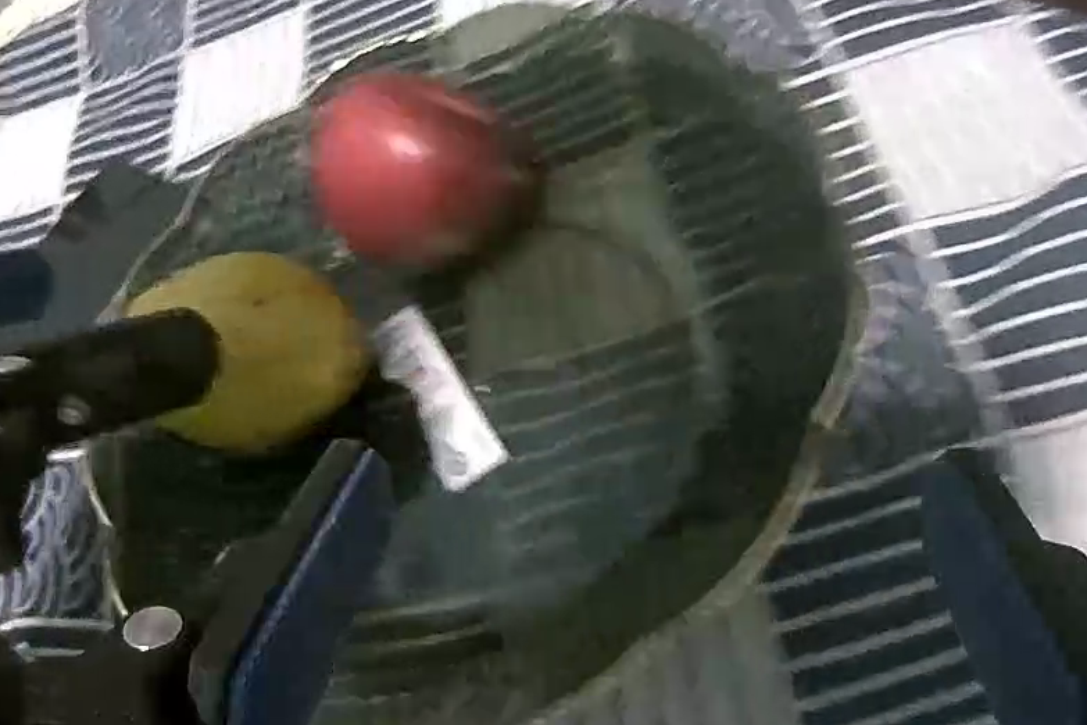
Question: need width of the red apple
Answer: 6.3 centimeters

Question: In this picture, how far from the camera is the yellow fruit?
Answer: 23.5 centimeters

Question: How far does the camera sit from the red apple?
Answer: 25.9 centimeters

